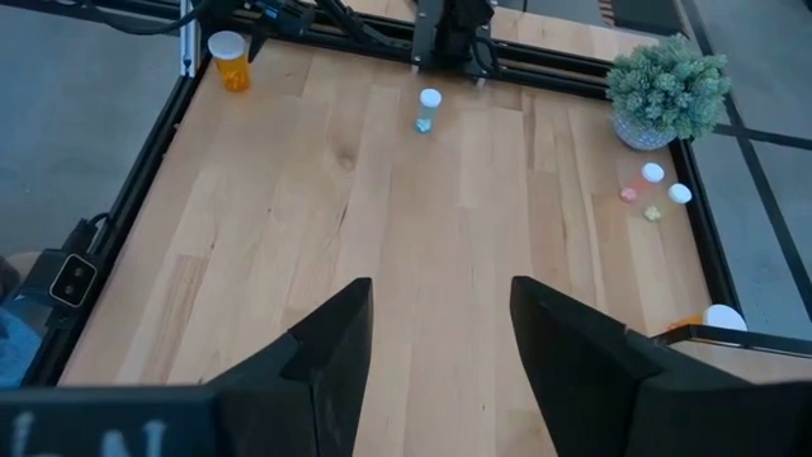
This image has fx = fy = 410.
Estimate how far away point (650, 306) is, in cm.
50.7
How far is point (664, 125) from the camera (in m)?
0.55
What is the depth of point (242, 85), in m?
0.57
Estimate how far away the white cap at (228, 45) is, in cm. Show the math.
Actual size ≈ 4.5 cm
Opposite edges: (208, 45), (245, 45)
Apparent size = 245 − 208 = 37 px
Distance from the camera = focal length × actual size ÷ apparent size = 410 × 4.5 ÷ 37 = 49.9 cm
